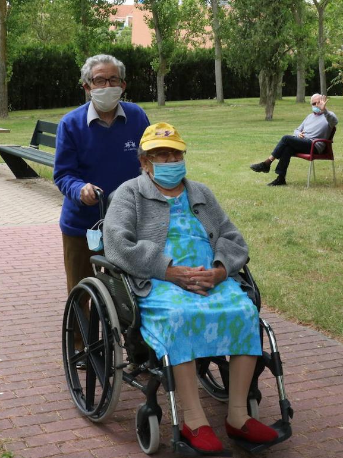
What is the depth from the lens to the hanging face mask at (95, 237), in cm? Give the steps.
Opposite edges: (98, 220), (99, 252)
True size across the view ≈ 17.1 cm
Size in pixels = √((99 - 98)² + (252 - 220)²) = 32 px
Focal length ≈ 800 px
Distance = focal length · true size / size in pixels = 800 · 17.1 / 32 = 427.5 cm
